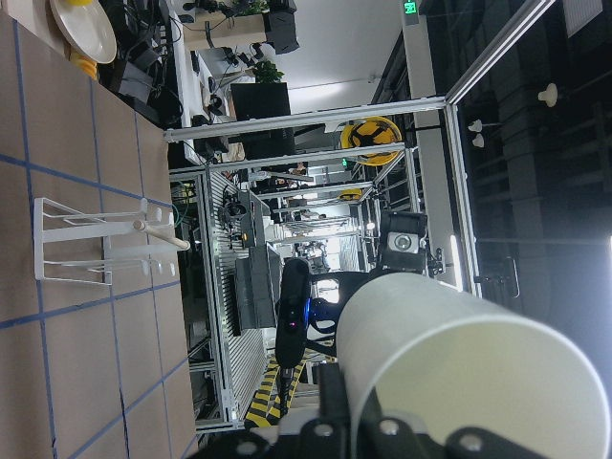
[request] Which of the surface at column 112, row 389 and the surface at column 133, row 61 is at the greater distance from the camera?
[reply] surface at column 133, row 61
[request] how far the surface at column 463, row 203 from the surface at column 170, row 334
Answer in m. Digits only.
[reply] 0.943
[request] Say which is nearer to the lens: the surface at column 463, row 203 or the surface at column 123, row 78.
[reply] surface at column 123, row 78
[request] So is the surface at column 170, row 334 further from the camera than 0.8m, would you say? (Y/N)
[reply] Y
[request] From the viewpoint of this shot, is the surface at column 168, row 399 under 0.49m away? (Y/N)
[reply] N
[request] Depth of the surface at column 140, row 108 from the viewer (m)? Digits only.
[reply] 1.222
